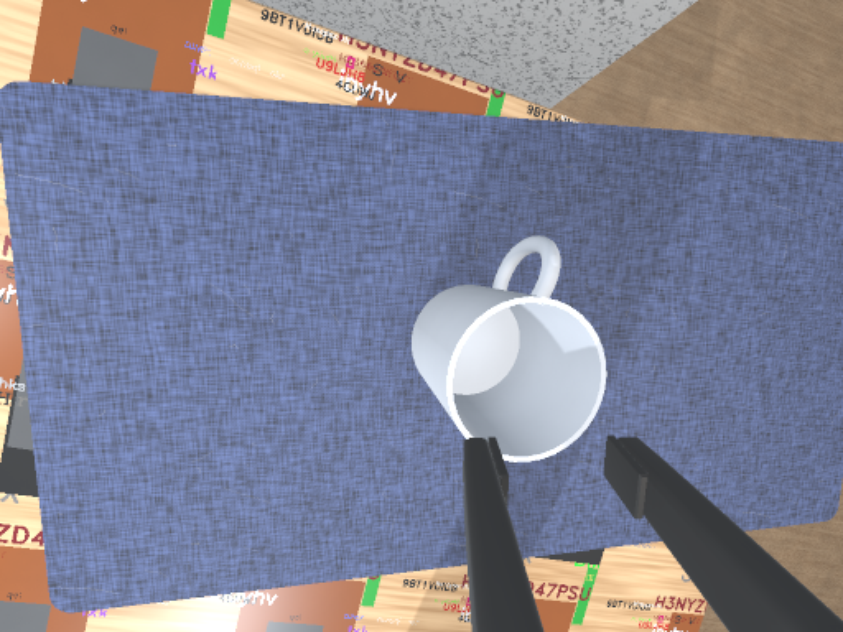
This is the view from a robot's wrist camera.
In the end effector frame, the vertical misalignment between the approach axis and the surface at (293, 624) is 23.7 centimetres down.
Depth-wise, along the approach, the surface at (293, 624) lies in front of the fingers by 15.4 centimetres.
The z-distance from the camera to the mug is 32.8 centimetres.
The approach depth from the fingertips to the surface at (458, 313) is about 11.9 centimetres.
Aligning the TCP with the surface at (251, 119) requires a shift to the left.
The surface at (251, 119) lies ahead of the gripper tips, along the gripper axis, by 18.7 centimetres.
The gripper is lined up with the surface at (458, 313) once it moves 1.7 centimetres to the left and 1.5 centimetres up.
